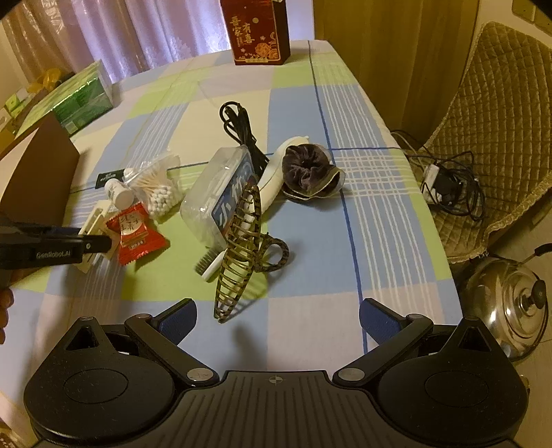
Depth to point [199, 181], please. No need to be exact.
Approximately 21 centimetres.

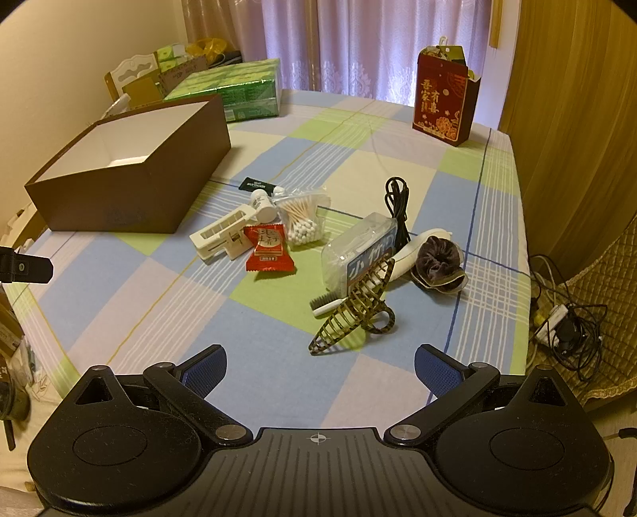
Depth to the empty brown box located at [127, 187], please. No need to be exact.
Approximately 32 centimetres.

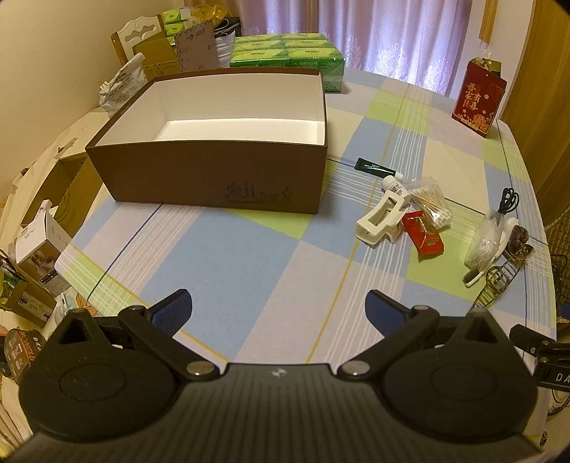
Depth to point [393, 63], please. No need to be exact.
Approximately 127 centimetres.

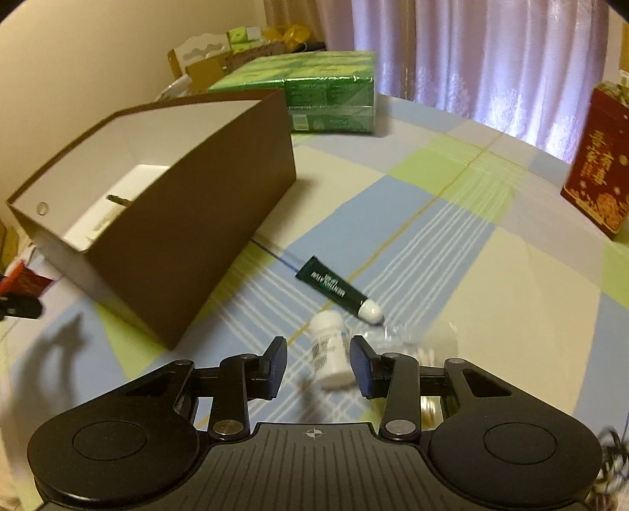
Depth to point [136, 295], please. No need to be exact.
Approximately 17 centimetres.

